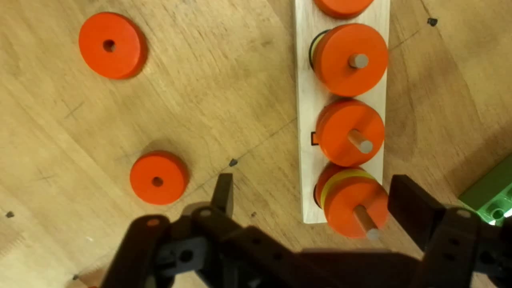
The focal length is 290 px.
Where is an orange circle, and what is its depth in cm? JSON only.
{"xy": [111, 37], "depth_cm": 16.8}
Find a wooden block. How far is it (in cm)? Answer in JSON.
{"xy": [313, 22], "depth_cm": 16.5}
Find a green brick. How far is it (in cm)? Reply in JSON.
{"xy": [488, 196], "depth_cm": 19.5}
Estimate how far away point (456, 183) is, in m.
0.209
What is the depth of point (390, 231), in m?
0.219
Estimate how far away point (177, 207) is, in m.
0.208
